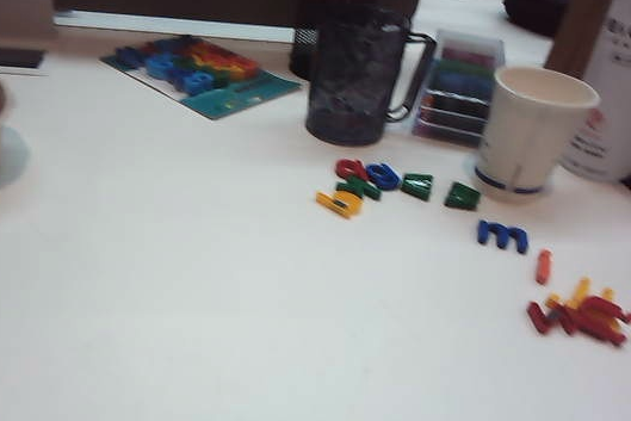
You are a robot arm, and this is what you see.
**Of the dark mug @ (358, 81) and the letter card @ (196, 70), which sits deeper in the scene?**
letter card

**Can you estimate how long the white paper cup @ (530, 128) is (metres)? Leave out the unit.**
0.096

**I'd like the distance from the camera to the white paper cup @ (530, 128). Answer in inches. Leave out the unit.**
15.0

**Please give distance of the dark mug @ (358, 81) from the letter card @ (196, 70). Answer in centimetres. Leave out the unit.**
18.3

